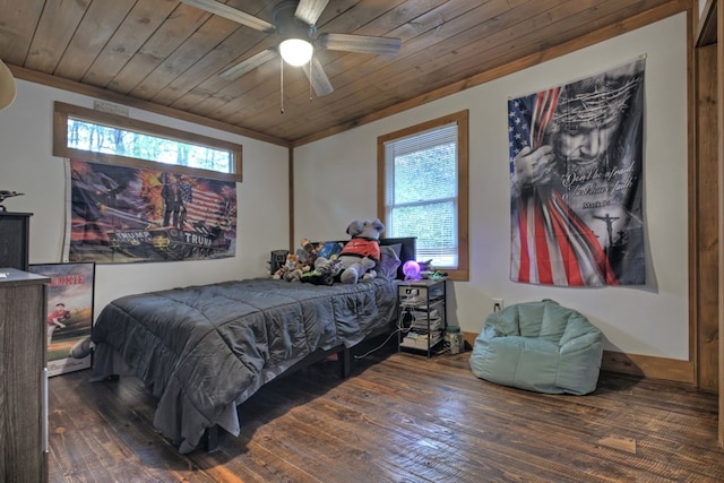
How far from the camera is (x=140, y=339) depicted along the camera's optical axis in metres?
2.07

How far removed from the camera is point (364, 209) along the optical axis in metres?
3.99

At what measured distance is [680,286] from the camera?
2236 millimetres

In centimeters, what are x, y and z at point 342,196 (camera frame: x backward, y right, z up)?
(-422, -24, 55)

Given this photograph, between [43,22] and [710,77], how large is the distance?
4185 mm

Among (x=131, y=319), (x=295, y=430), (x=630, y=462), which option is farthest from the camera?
(x=131, y=319)

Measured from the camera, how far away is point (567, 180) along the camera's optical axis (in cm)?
262

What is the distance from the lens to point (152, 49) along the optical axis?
251cm

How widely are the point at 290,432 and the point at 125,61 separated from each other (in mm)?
2944

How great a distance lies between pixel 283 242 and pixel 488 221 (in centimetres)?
274

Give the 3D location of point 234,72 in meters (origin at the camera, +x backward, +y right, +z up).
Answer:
(-2.46, -0.91, 1.20)

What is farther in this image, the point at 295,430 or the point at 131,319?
the point at 131,319

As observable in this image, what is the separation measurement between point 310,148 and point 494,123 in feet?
7.93

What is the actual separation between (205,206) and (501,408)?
11.2 ft

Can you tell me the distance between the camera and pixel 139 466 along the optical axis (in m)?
1.55

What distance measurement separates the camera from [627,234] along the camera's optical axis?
2.38m

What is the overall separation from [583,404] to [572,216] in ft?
4.30

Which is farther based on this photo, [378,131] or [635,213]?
[378,131]

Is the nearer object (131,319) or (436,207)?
(131,319)

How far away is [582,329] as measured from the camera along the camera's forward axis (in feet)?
7.75

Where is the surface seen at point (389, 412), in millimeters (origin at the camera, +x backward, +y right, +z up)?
(-2002, 161, -992)

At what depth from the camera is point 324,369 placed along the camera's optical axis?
2.77m

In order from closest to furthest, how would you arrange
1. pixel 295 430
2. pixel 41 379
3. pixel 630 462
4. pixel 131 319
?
pixel 41 379 < pixel 630 462 < pixel 295 430 < pixel 131 319
